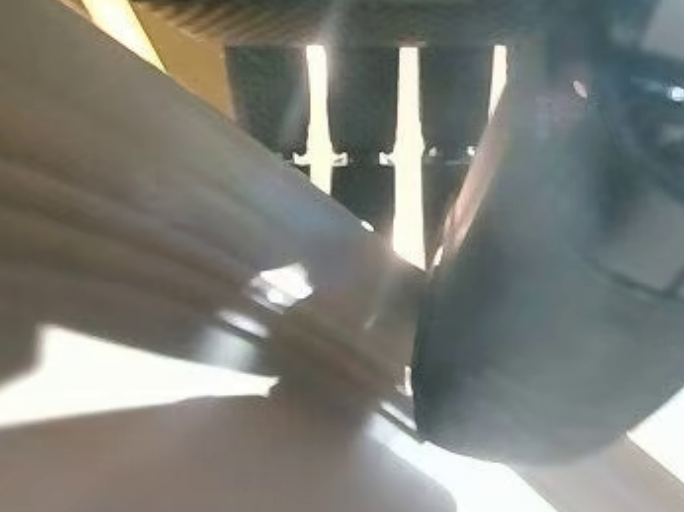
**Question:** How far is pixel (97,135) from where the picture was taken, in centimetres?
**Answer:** 9.0 cm

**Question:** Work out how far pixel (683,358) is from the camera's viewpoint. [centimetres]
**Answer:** 5.7 cm

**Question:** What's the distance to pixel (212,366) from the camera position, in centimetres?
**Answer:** 9.9 cm

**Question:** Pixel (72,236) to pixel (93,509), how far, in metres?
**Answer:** 0.037 m

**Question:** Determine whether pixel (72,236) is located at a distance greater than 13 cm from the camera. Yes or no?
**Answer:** no

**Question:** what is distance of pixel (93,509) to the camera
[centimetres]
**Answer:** 8.1 cm

